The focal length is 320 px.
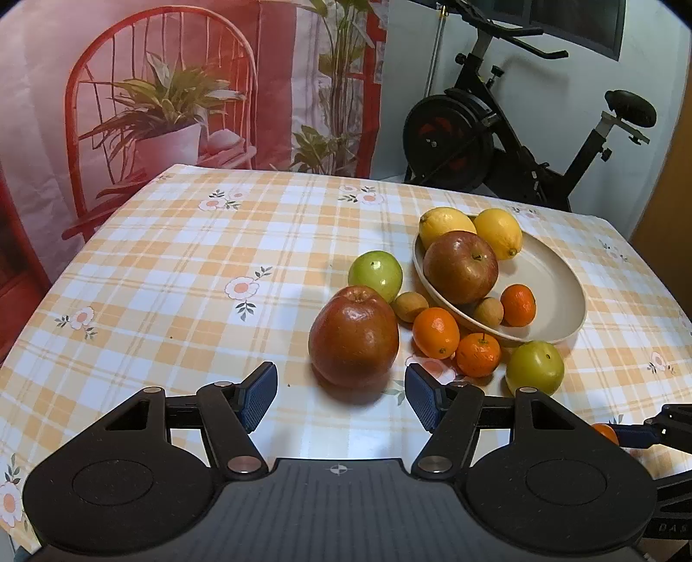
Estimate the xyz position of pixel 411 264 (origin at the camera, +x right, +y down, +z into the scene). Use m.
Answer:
(0.074, -0.029, 0.324)

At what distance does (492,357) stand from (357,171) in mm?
937

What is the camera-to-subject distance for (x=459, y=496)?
50 mm

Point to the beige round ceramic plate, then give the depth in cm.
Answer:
(558, 276), 30.7 cm

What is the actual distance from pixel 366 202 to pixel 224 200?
0.619ft

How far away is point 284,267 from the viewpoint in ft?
1.01

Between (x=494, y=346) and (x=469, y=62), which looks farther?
(x=469, y=62)

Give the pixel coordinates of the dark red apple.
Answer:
[354, 335]

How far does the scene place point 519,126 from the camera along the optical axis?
1.17 meters

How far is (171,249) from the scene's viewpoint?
0.32 meters

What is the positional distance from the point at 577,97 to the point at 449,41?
0.71 m

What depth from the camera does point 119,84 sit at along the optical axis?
350 millimetres

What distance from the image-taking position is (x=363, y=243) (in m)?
0.34

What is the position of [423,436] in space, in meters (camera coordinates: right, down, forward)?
(0.055, 0.094, 0.193)

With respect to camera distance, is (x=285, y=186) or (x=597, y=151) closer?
(x=285, y=186)

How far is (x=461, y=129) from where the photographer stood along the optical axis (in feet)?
3.75

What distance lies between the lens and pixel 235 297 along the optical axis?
10.76 inches

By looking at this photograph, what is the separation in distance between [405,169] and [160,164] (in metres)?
1.45
